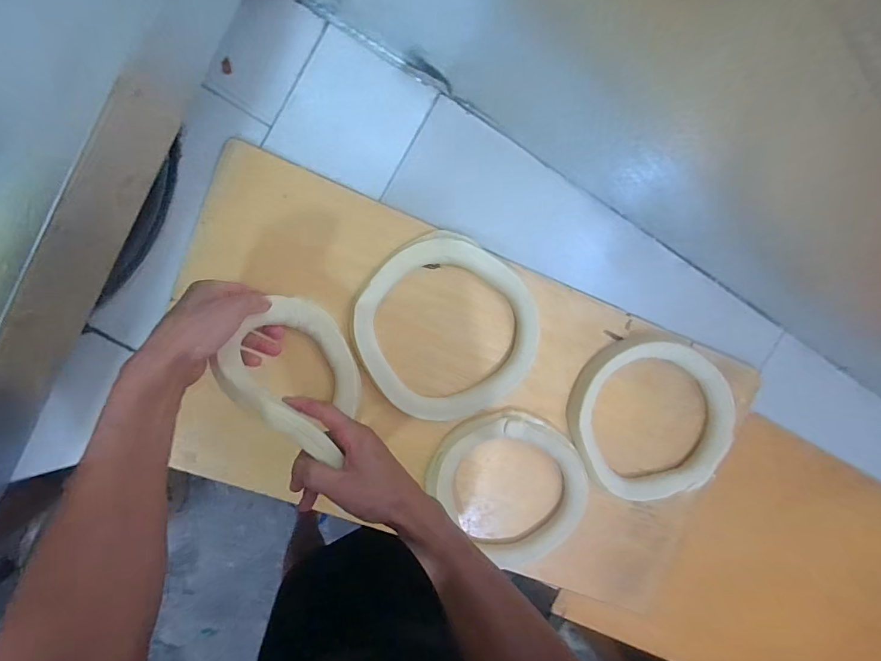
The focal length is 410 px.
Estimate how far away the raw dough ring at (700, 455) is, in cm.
57.7
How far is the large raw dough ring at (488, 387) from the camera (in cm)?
53.8
